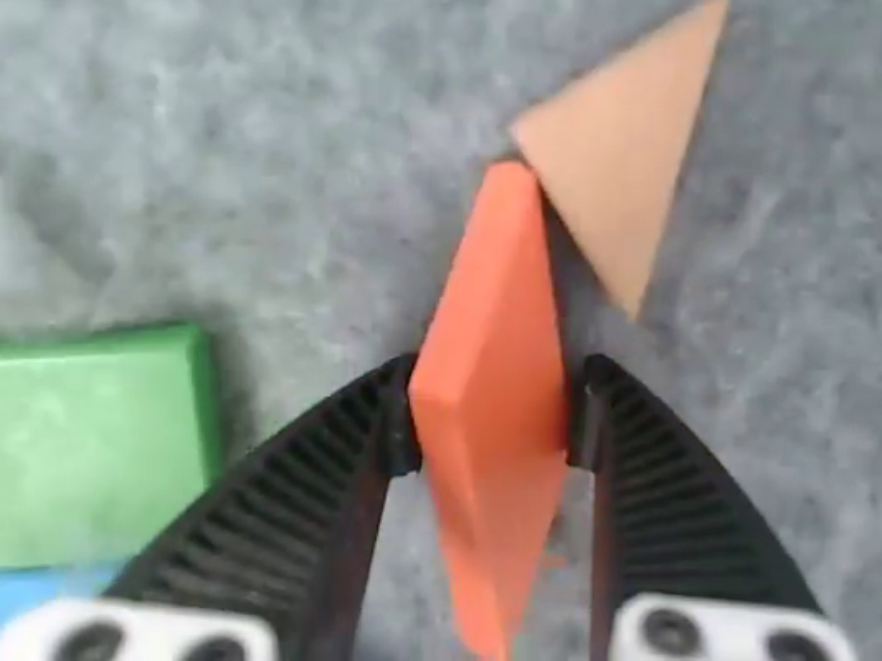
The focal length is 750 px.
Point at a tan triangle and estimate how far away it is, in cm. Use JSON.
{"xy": [620, 166], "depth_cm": 10.3}
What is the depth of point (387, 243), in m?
0.113
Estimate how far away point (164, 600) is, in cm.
7.6
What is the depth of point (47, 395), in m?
0.108
